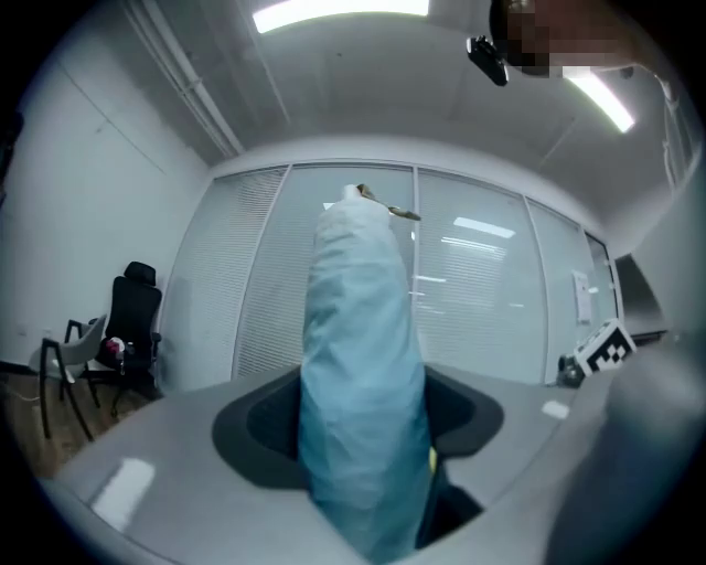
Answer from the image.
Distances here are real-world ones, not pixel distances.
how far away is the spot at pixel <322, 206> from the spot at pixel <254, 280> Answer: 28.2 in.
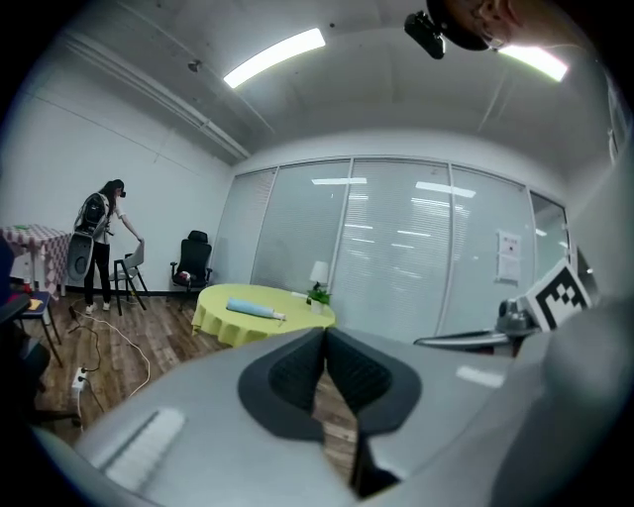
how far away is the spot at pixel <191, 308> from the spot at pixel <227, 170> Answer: 100.8 in.
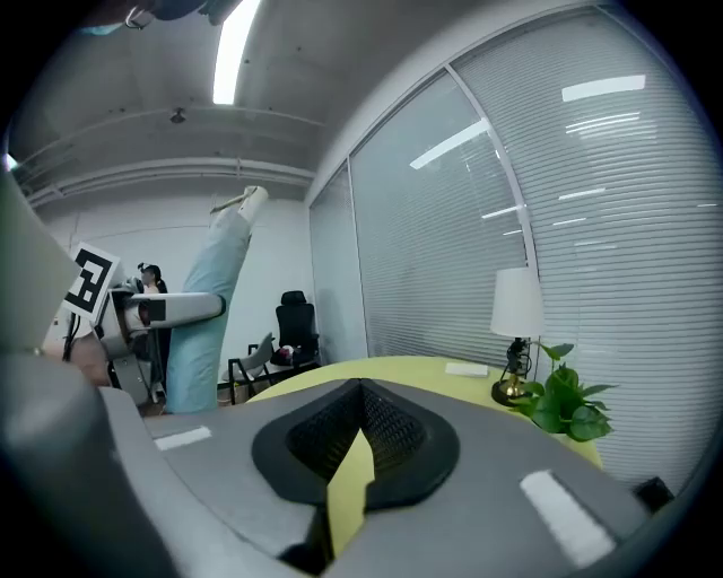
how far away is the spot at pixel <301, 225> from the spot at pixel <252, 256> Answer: 33.3 in.
